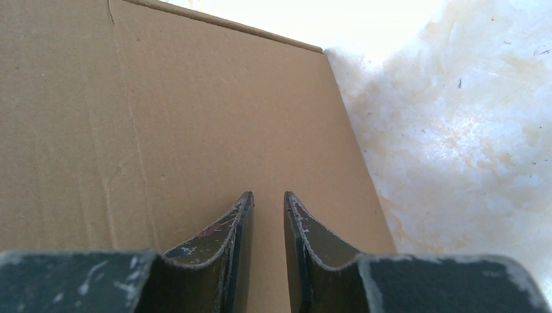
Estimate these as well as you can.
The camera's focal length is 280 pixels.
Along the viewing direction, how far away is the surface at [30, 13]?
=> Close to 11.8 centimetres.
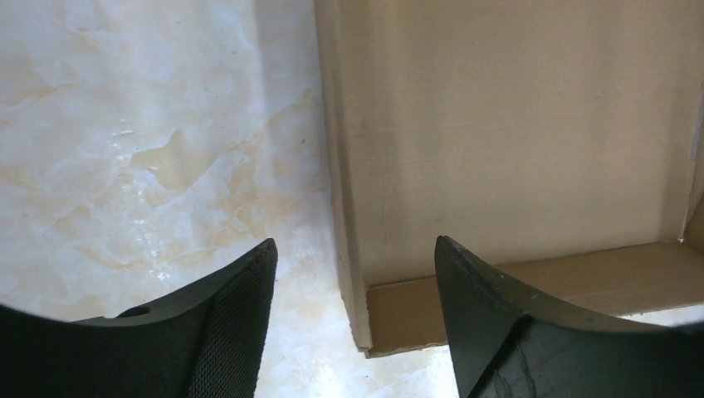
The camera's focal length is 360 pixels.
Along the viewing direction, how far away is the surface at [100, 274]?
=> Close to 19.5 centimetres.
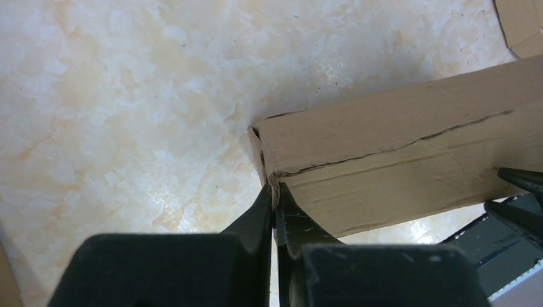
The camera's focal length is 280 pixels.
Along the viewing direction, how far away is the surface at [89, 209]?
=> Close to 31.9 centimetres.
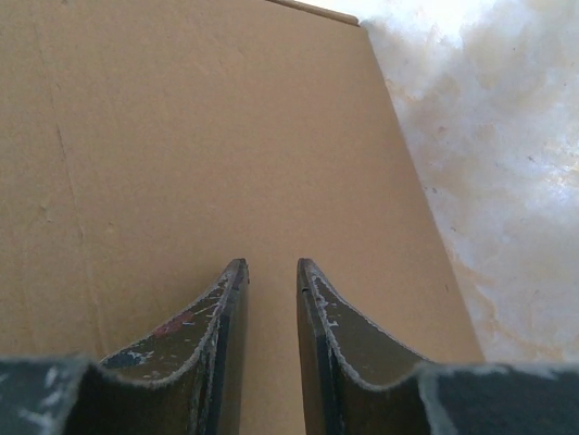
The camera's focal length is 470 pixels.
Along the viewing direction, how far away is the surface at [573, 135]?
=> Close to 20.3 centimetres.
